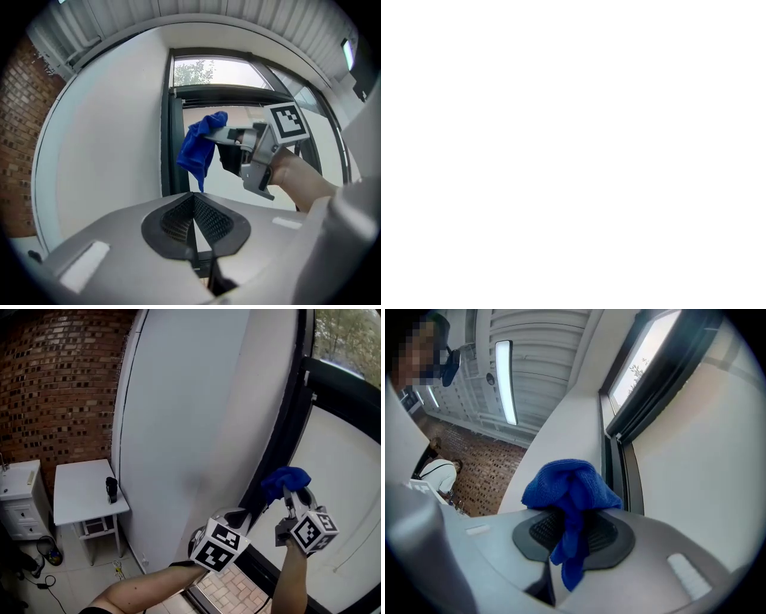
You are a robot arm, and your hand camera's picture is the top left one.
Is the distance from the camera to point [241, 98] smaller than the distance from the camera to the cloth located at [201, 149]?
No
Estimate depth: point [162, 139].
32.5 cm
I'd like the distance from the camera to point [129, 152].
16.2 cm
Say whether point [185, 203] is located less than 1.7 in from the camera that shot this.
No
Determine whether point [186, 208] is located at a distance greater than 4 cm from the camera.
Yes
